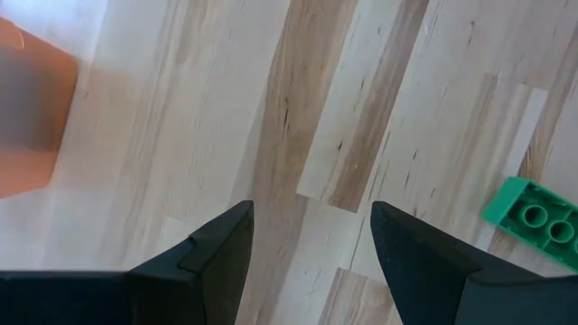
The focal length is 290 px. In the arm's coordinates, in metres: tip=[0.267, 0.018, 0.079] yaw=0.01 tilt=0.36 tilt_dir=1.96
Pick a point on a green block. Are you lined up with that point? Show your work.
Green block: pixel (526, 210)
Where the gripper would land: (325, 190)
Offset right in the picture ≈ 0.119 m
Offset up in the picture ≈ -0.009 m
Picture right, in the arm's axes = (cos(yaw), sin(yaw)) = (cos(0.01), sin(0.01)) = (1.000, 0.010)
Picture up, in the arm's axes = (-sin(yaw), cos(yaw)) = (-0.010, 1.000)
Move = offset right · picture right + offset up · picture up = 0.119 · (1.000, 0.010) + (-0.009) · (-0.010, 1.000) = (0.119, -0.008) m
Goal = tip + move = (0.267, 0.018) + (0.119, -0.008) = (0.386, 0.010) m
Length of the move = √(0.119² + (-0.008)²) = 0.119 m
Lined up (within 0.02 m)? 0.119 ≥ 0.02, so no
